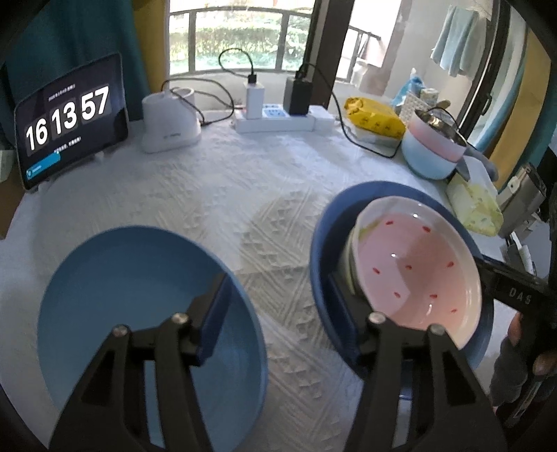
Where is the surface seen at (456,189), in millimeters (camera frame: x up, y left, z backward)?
(63, -319, -276)

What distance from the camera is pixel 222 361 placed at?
0.125 metres

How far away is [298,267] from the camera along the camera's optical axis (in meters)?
0.196

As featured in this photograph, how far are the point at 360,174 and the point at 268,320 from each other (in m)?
0.247

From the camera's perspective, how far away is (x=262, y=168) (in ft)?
0.916

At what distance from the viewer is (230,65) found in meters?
1.418

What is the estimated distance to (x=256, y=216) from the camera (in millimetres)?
227

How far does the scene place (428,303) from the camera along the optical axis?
0.138 metres

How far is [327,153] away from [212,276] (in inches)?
10.46

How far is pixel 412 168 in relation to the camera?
0.323 meters

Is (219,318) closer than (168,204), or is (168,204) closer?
(219,318)

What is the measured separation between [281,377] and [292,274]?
9.3 centimetres

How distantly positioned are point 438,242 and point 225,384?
0.200 metres

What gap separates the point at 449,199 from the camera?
0.296m

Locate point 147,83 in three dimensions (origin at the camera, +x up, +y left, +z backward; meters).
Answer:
(0.253, 0.232, -0.267)

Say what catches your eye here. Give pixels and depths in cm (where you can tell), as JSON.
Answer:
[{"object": "light blue plate", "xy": [139, 296], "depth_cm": 14.7}, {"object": "clock tablet", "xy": [69, 118]}, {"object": "pink strawberry-pattern plate", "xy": [414, 267], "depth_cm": 15.4}, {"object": "dark blue bowl", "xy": [325, 240], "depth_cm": 13.1}]

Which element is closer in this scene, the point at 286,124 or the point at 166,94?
the point at 166,94

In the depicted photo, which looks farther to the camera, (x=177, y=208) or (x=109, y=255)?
(x=177, y=208)
